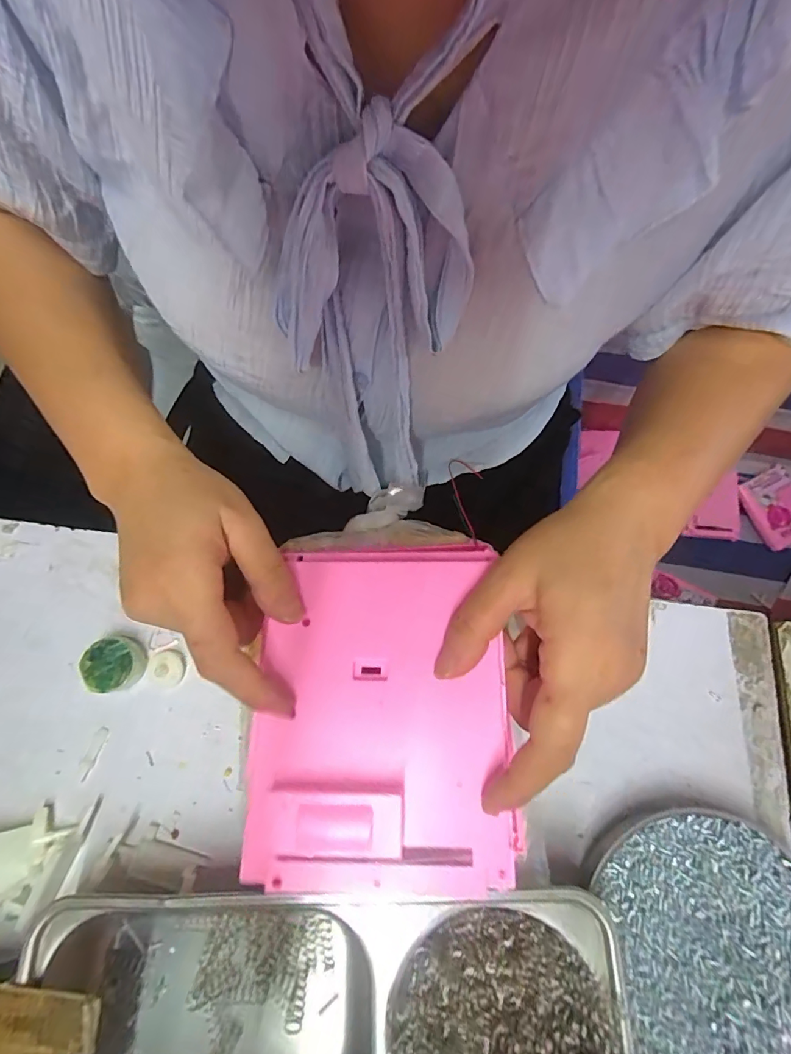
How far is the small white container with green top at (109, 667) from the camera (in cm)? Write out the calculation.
Opposite edges: (78, 664), (147, 664)
Real span ~ 4.4 cm
Apparent span = 147 - 78 = 69 px
Focal length ~ 460 px
Depth = focal length * real span / apparent span = 460 * 4.4 / 69 = 29.3 cm
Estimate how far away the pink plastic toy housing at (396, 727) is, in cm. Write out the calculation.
Opposite edges: (366, 548), (366, 893)
Real span ~ 16.9 cm
Apparent span = 893 - 548 = 345 px
Depth = focal length * real span / apparent span = 460 * 16.9 / 345 = 22.5 cm
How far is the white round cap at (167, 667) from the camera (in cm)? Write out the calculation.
Opposite edges: (147, 667), (187, 667)
Real span ~ 2.6 cm
Apparent span = 187 - 147 = 40 px
Depth = focal length * real span / apparent span = 460 * 2.6 / 40 = 29.9 cm
